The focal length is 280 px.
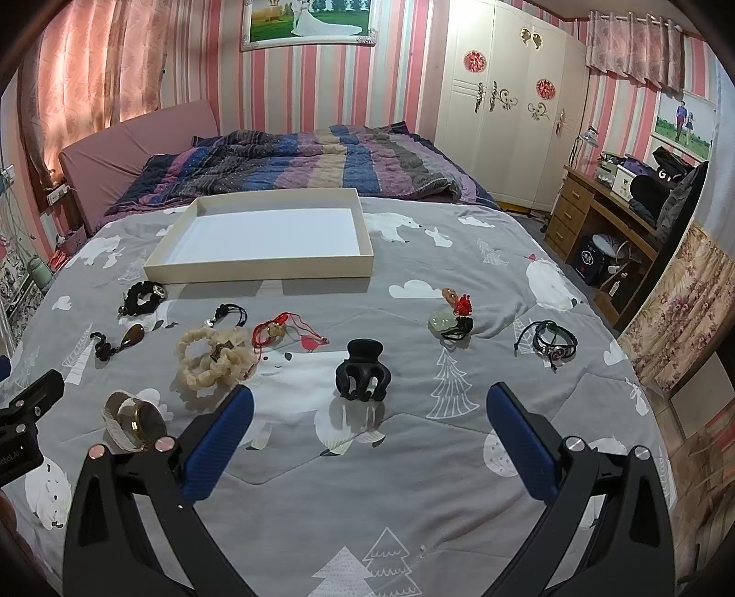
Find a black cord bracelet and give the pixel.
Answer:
[549, 342]

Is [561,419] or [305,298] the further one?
[305,298]

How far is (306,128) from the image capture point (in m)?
2.52

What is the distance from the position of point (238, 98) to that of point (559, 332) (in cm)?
327.5

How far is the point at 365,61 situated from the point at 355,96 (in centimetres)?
41.7

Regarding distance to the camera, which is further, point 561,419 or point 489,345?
point 489,345

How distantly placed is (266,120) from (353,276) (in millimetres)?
2950

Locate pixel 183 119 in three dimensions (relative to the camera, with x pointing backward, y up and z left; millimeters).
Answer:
(-1735, 1637, 1654)

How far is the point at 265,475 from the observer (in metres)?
0.18

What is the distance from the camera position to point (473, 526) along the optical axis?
6.25 inches

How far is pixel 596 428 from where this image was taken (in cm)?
21.8

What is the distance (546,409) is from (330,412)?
0.734 ft

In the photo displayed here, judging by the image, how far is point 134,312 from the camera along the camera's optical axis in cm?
27.8

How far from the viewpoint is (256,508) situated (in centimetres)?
16.2

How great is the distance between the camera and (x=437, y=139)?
2134 mm

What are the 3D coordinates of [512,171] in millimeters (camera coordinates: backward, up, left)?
(-2325, 1281, -1427)

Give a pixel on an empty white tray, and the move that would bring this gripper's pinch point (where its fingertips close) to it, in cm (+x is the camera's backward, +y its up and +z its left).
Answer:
(267,271), offset (-21.4, 7.5, 13.0)

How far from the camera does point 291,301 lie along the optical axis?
0.33m

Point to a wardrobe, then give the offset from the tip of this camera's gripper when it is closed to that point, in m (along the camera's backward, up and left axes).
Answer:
(510,101), offset (-1.710, 1.840, -1.281)

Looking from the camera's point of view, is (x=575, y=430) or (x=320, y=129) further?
(x=320, y=129)
